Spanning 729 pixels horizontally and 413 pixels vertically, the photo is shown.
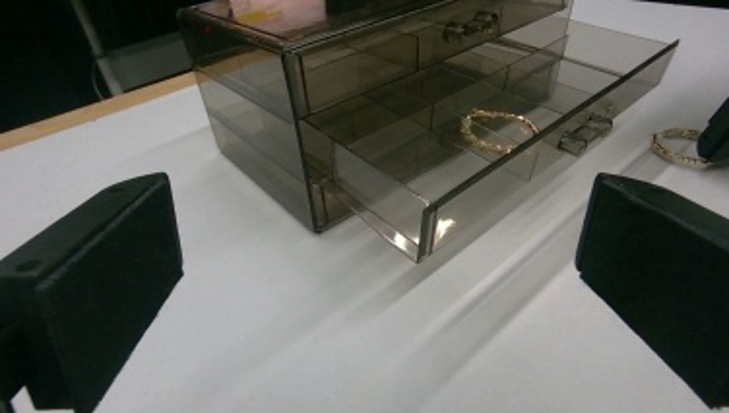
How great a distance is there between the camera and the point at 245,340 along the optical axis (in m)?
0.190

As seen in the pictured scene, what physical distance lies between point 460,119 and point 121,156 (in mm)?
271

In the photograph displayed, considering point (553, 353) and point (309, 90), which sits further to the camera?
point (309, 90)

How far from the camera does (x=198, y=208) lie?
0.896 ft

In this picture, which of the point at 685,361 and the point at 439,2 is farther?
the point at 439,2

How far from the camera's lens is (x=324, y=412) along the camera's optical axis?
0.533ft

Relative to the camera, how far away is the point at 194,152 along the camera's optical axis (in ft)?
1.092

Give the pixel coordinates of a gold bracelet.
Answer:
(499,132)

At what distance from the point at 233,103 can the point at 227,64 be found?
0.026 metres

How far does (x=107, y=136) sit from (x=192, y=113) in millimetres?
77

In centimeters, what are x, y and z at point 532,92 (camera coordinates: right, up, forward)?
(12.7, 8.7, 32.4)

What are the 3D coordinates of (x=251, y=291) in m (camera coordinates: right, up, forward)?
(-0.058, -0.044, 0.213)

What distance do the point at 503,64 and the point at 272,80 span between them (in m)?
0.163

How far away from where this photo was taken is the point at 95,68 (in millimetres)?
1508

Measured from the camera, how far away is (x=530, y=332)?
18.5 centimetres

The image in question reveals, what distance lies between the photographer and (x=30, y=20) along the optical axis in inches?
54.97

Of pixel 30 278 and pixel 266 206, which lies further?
pixel 266 206

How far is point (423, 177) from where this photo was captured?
0.280 metres
